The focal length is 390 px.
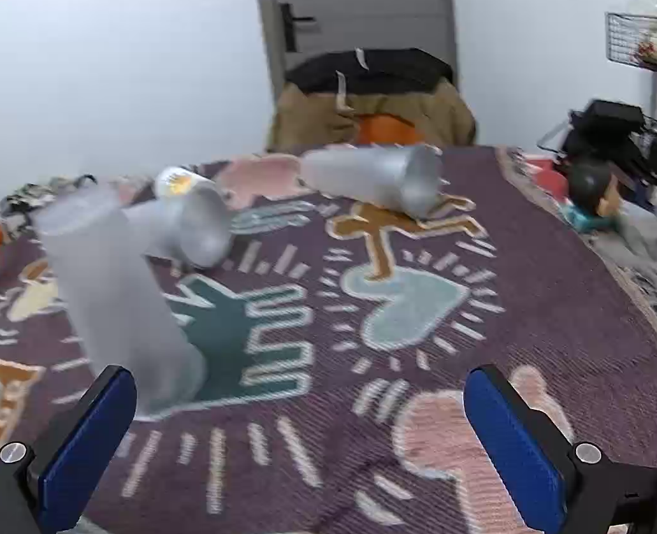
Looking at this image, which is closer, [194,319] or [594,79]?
[194,319]

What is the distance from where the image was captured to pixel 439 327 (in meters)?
0.30

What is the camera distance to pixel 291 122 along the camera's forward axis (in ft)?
3.58

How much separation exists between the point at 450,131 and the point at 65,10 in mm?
1878

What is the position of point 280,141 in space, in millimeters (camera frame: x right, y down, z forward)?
(-139, -375, 1126)

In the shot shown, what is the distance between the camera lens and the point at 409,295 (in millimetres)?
337

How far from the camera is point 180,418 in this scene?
0.24 metres

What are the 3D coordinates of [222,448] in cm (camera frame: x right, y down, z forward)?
(-6.5, 11.6, 22.5)

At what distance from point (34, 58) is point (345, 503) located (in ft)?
7.55

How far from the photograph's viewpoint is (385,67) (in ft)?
3.42

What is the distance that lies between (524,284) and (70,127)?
2.15 meters

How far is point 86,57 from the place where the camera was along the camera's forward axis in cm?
146.6

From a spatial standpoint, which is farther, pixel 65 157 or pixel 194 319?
pixel 65 157

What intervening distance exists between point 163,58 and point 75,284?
1774mm

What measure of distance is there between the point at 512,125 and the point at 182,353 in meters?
1.40

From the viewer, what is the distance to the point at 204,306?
352 millimetres

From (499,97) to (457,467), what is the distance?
148.1 cm

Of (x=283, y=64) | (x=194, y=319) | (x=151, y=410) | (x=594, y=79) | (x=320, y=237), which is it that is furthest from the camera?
(x=283, y=64)

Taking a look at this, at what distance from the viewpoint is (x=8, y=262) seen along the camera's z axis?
434mm

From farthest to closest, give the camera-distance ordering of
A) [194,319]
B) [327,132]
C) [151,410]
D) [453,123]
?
1. [327,132]
2. [453,123]
3. [194,319]
4. [151,410]

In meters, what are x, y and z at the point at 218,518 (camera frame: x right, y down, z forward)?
(-0.059, 0.143, 0.183)

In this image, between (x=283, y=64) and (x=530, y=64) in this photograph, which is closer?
(x=530, y=64)

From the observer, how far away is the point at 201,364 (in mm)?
284
